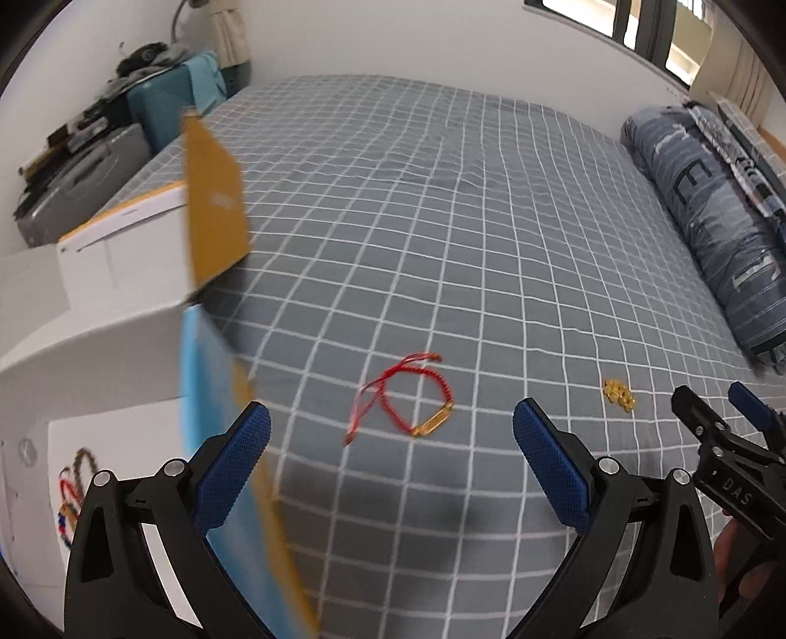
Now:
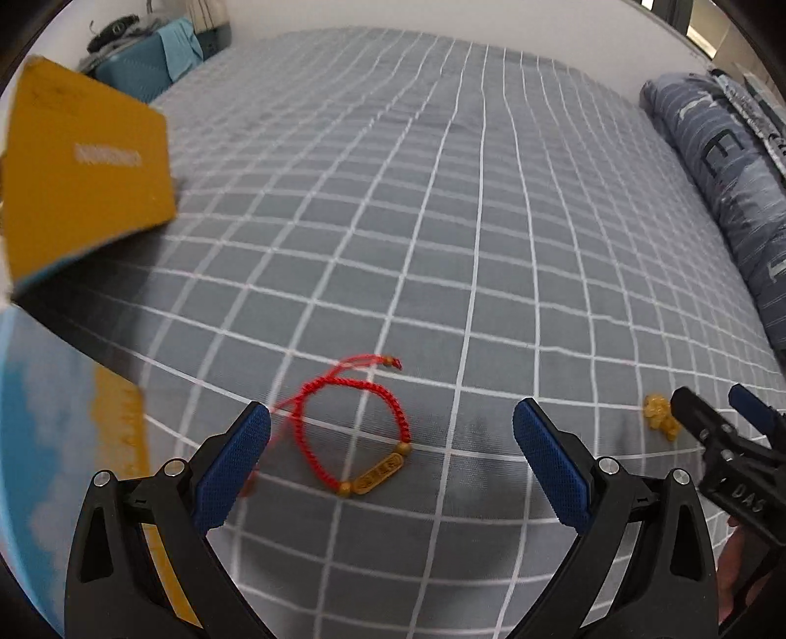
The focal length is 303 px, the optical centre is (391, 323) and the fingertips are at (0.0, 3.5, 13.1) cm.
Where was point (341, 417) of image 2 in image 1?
[408, 390]
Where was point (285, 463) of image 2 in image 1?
[376, 420]
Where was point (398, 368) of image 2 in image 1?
[439, 361]
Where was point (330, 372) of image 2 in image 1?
[399, 364]
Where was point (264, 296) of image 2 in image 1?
[346, 316]
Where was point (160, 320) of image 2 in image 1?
[263, 332]
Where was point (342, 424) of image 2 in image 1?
[410, 394]
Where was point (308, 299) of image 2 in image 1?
[377, 319]
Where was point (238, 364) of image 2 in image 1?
[334, 360]
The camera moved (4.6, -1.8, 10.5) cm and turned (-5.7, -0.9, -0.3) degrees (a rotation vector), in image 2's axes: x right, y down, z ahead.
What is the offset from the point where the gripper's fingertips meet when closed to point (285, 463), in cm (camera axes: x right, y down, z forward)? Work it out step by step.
In image 1: (376, 420)
Lens distortion: too large to triangulate
Estimated depth ≈ 14.0 cm
Right of the camera ≈ -5.5 cm
Down from the camera ≈ 7.4 cm
From the fingertips = (right, down, depth) − fingertips = (-5.5, 7.4, 14.0) − (0.0, 3.5, 13.1) = (-5.5, 3.9, 0.9) cm
Would closing now pinch that exact spot? no
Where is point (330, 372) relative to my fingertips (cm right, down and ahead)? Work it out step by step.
In image 1: (399, 364)
Lens distortion: small
Corrected for the turn = (399, 364) rotated by (5.7, 0.9, 0.3) degrees = (404, 334)
Shift in x = 404 − 330 = 74 px
Pixels from centre = 404 − 391 = 13 px
Depth = (focal length × move right − pixels from centre × move ahead) / shift = (303 × 4.6 − 13 × 10.5) / 74 = (1393.8 − 136.5) / 74 = 1257.3 / 74 = 17.0 cm
Right of the camera = (x − centre x) × depth / focal length = (330 − 391) × 17.0 / 303 = -3.4 cm
Down from the camera = (y − centre y) × depth / focal length = (372 − 323) × 17.0 / 303 = 2.7 cm
From the fingertips = (right, down, depth) − fingertips = (-3.4, 2.7, 17.0) − (0.0, 3.5, 13.1) = (-3.4, -0.8, 3.9) cm
Would closing now pinch that exact spot? no
